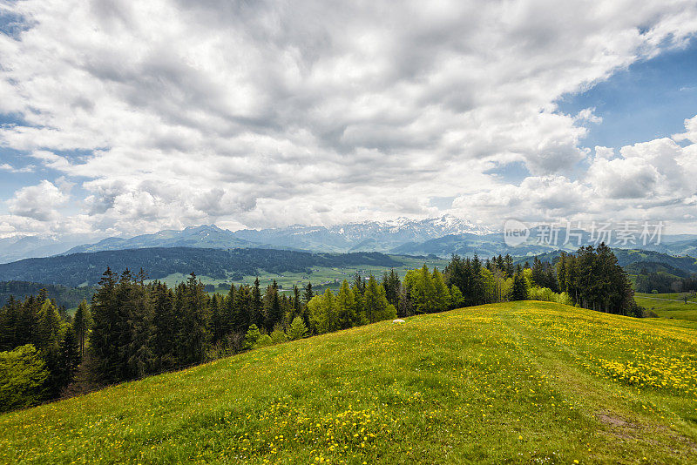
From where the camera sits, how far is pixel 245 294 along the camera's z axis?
76.2 meters

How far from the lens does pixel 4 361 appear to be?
4059cm

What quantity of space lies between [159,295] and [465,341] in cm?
5619

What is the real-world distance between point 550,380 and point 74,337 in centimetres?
8124

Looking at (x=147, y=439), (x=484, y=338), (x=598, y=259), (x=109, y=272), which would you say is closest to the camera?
(x=147, y=439)

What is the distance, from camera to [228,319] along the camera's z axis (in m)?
73.3

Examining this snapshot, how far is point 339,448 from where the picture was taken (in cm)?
1191

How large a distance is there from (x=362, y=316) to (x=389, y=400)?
61.2m

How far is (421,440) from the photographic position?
1208cm

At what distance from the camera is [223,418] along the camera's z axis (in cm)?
1620

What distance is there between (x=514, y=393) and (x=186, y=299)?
2420 inches

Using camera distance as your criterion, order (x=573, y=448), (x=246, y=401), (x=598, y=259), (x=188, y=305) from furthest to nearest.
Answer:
1. (x=598, y=259)
2. (x=188, y=305)
3. (x=246, y=401)
4. (x=573, y=448)

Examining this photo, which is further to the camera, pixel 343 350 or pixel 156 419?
pixel 343 350

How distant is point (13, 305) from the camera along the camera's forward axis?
56188 millimetres

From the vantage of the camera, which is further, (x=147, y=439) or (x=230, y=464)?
(x=147, y=439)

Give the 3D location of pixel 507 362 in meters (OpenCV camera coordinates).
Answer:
(12.01, 9.84, 20.28)

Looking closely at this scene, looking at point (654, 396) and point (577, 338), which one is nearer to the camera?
point (654, 396)

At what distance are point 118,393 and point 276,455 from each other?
22037 mm

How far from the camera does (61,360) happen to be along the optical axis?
52.4 meters

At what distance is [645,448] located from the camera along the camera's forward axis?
10.3 meters

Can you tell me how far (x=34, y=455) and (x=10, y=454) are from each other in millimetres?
1640

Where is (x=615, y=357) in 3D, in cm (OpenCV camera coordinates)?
(2092, 980, 2103)

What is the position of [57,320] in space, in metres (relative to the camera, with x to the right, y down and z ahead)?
(-70.30, 21.18, 64.94)
